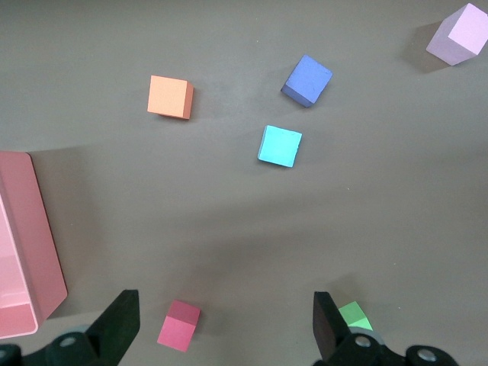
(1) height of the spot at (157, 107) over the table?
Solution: Around 6.2 centimeters
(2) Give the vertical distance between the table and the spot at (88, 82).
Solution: Around 0.0 centimeters
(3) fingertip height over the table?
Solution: Around 40.9 centimeters
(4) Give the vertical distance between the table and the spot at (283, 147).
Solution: Around 6.1 centimeters
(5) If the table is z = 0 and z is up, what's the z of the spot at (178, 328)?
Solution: Around 5.8 centimeters
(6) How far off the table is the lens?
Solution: Around 56.3 centimeters
